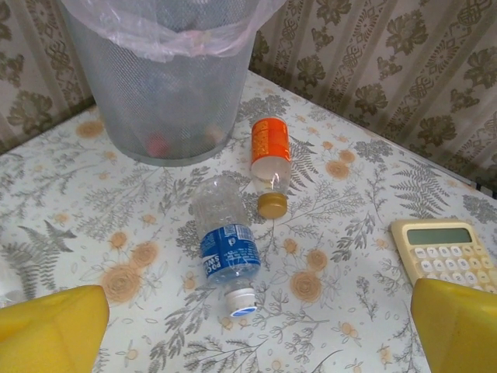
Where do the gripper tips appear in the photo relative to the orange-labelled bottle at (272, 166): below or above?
below
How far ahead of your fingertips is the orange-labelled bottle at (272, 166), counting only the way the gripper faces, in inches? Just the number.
12.8
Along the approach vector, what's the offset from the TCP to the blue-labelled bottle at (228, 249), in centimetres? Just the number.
19.2
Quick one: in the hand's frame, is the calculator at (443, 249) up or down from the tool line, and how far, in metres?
0.183 down
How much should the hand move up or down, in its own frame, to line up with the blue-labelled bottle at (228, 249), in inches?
5.1 down
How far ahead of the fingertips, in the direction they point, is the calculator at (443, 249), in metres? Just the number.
0.263
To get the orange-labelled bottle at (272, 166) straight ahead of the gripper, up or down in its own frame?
down
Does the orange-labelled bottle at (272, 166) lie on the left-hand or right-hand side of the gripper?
right
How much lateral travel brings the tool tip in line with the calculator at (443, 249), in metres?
0.259 to the right
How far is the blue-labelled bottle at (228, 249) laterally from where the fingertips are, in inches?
1.0 to the left
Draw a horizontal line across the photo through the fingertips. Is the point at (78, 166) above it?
yes
